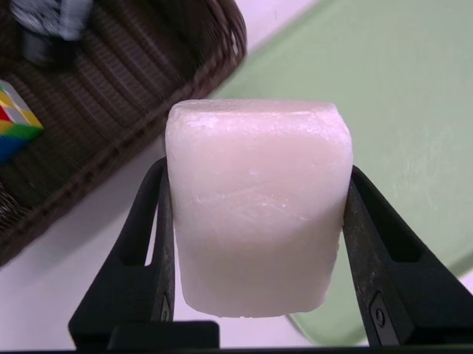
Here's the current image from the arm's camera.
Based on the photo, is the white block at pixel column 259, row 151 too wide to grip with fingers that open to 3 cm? Yes.
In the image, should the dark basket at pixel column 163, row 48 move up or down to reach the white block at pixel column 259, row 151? Down.
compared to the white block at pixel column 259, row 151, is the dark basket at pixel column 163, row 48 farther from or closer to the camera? Farther.
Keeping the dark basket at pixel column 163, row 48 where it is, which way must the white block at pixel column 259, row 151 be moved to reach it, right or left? Left.
